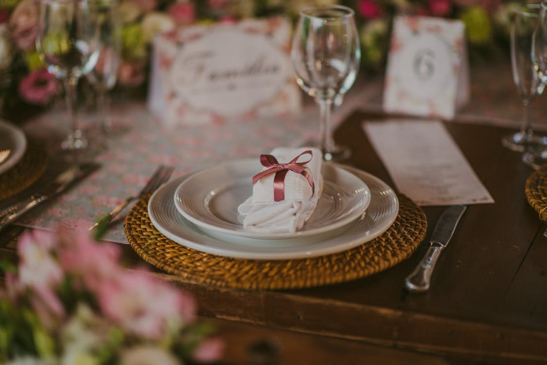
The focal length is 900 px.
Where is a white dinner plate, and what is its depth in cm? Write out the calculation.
Position in the image: (277, 247)
Edge pixels: (159, 230), (391, 224)
Span in the image = √((391 − 159)² + (230 − 224)²) = 232 px
Physical span ≈ 23.8 cm
Distance = focal length × physical span ÷ span in the image = 900 × 23.8 ÷ 232 = 92.3 cm
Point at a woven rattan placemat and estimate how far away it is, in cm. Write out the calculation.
Position in the image: (278, 269)
Edge pixels: (137, 254), (420, 243)
Span in the image = √((420 − 137)² + (254 − 243)²) = 283 px
Physical span ≈ 28.4 cm
Distance = focal length × physical span ÷ span in the image = 900 × 28.4 ÷ 283 = 90.3 cm
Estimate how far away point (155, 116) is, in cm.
148.5
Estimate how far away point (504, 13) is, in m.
1.67
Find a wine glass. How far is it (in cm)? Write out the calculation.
Position in the image: (326, 64)
Edge pixels: (323, 6), (330, 160)
Span in the image = √((330 − 323)² + (160 − 6)²) = 154 px
Physical span ≈ 20.3 cm
Distance = focal length × physical span ÷ span in the image = 900 × 20.3 ÷ 154 = 118.6 cm
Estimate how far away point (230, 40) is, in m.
1.45
